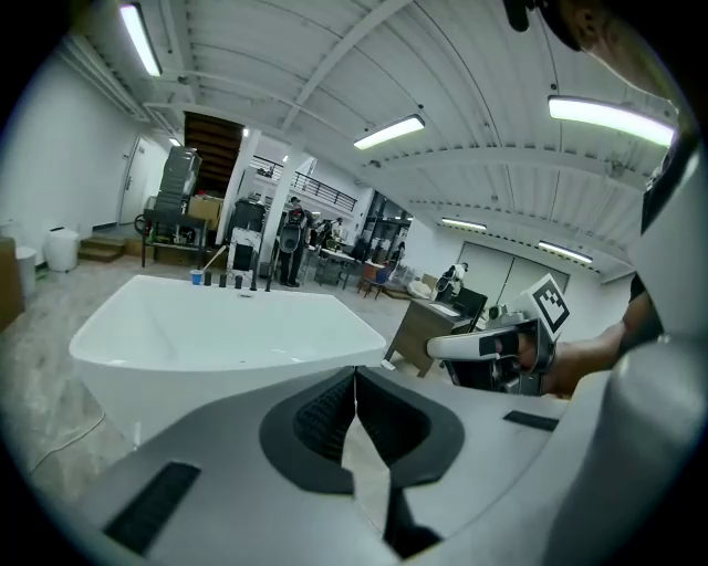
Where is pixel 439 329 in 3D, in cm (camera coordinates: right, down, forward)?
(75.2, 36.7, 131.5)

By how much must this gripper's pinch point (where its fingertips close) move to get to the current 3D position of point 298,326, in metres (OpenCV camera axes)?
(-0.293, 0.158, 0.748)

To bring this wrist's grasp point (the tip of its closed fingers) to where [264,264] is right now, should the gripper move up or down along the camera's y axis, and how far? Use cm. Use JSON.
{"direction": "up", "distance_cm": 46.7}

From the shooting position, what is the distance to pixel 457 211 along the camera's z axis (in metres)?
3.56

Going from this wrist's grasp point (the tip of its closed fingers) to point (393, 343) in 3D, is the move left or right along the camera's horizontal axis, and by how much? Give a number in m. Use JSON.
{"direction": "right", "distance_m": 0.426}

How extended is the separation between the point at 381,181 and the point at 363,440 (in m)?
4.67

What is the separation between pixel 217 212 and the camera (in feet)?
7.18

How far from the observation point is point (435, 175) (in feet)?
8.63

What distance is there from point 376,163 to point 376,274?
2.38 m

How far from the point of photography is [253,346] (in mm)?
599

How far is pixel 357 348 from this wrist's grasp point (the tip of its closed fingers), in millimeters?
768

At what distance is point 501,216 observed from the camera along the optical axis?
2679mm

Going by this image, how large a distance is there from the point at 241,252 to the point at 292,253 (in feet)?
2.75

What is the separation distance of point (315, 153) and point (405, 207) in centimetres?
276.5

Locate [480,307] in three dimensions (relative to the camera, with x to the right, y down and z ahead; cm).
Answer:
(195.8, 31.5, 217.3)

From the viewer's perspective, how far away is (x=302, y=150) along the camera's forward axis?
2582 millimetres

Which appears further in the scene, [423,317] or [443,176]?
[443,176]

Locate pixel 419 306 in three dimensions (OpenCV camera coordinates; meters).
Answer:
(0.634, 0.183, 1.492)

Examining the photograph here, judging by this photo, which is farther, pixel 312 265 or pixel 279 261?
pixel 312 265

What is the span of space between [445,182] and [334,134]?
2.27m

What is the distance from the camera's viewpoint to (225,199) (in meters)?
2.37

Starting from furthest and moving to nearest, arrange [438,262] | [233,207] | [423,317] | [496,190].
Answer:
[438,262]
[233,207]
[496,190]
[423,317]

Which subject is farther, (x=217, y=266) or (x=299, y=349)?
(x=217, y=266)

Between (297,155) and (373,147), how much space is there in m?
1.41

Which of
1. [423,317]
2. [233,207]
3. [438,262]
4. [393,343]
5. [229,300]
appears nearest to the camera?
[229,300]

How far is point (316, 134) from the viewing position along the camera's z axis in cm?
236.4

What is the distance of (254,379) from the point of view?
50.9cm
